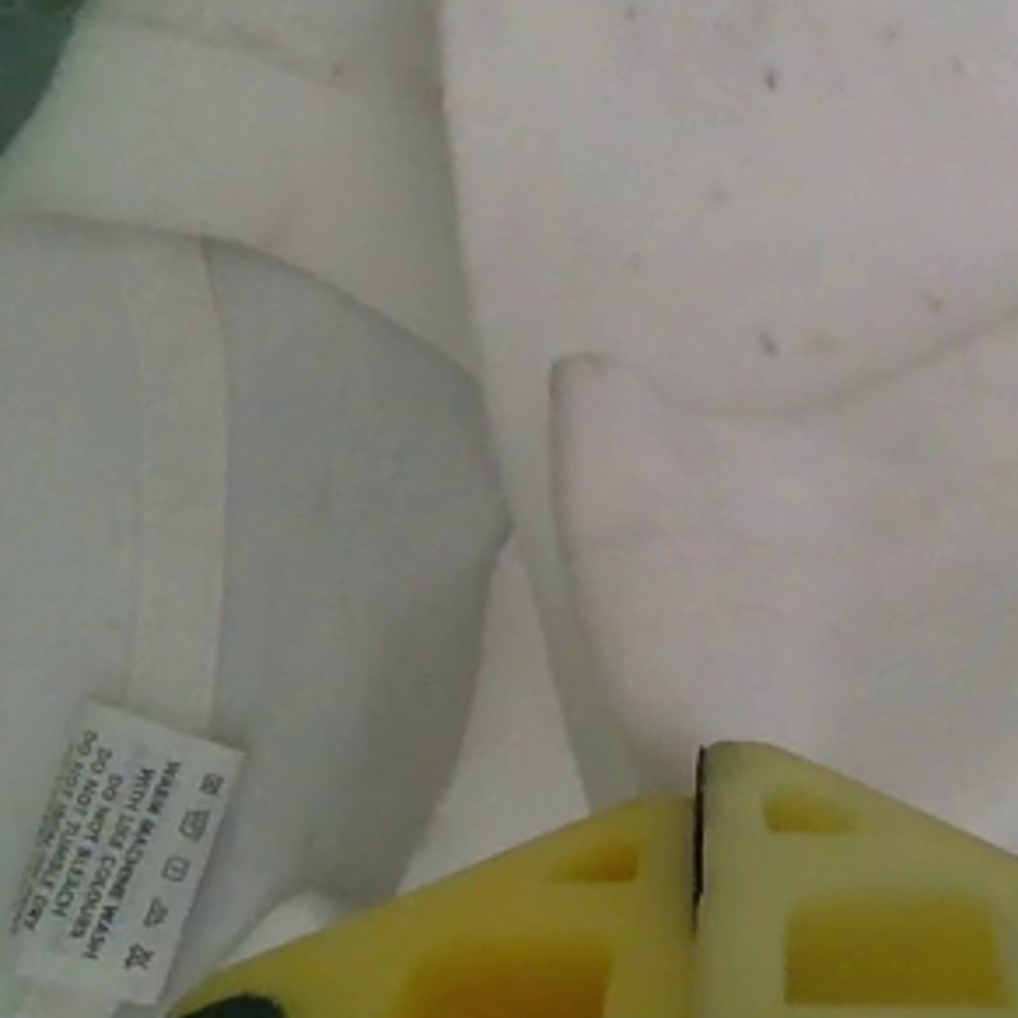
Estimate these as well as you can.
Is the breadth of the neck label smaller than 3 cm? yes
In this picture, how far from the camera is the t-shirt? Roughly is fine. around 18 cm
Need depth of the neck label from the camera. Roughly is fine. around 16 cm
